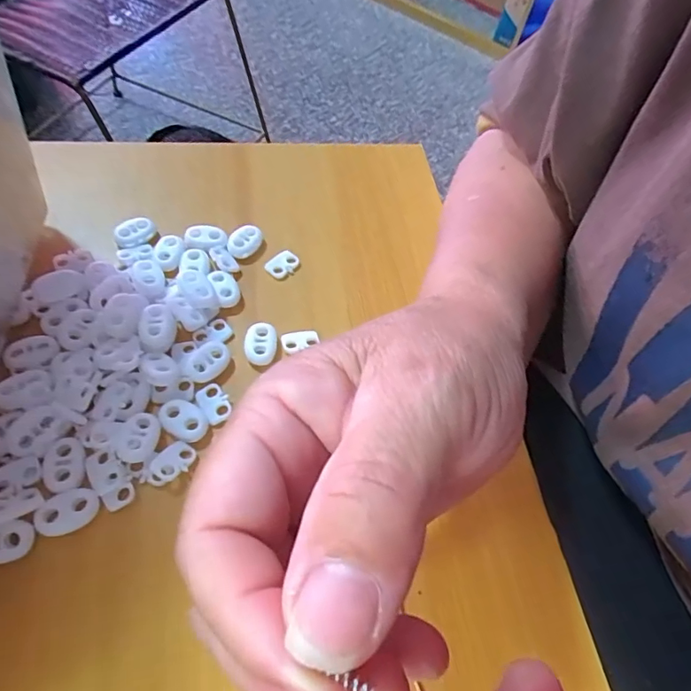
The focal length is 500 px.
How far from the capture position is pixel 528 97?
0.24 meters

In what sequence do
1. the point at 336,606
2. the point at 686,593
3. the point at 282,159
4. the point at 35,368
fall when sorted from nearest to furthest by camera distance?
the point at 336,606
the point at 686,593
the point at 35,368
the point at 282,159

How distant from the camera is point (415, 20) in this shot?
5.143ft

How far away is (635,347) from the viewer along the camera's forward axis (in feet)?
0.56

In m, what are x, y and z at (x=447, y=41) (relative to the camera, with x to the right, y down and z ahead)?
(0.305, -0.908, 1.497)

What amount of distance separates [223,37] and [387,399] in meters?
1.69

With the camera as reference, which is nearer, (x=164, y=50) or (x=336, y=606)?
(x=336, y=606)

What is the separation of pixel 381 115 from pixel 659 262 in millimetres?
1250

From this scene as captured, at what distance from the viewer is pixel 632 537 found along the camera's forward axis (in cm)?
19.9

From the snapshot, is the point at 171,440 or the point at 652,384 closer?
the point at 652,384

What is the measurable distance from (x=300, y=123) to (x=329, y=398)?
4.058ft

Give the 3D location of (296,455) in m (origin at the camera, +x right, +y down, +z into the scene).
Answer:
(-0.011, 0.025, 0.114)

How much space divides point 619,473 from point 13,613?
0.719ft

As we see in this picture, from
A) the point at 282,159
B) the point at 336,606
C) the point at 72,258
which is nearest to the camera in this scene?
the point at 336,606

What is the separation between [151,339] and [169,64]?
1.41 meters

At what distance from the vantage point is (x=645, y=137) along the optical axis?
18.4 cm

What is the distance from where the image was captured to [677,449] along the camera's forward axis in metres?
0.17

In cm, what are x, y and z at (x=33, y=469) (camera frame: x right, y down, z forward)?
(-12.4, 4.9, 19.8)

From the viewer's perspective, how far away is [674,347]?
0.16 m

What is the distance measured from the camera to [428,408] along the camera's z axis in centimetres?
10.4

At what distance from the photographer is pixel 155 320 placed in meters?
0.23

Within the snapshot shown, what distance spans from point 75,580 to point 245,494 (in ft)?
0.41

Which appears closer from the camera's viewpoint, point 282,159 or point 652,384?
point 652,384
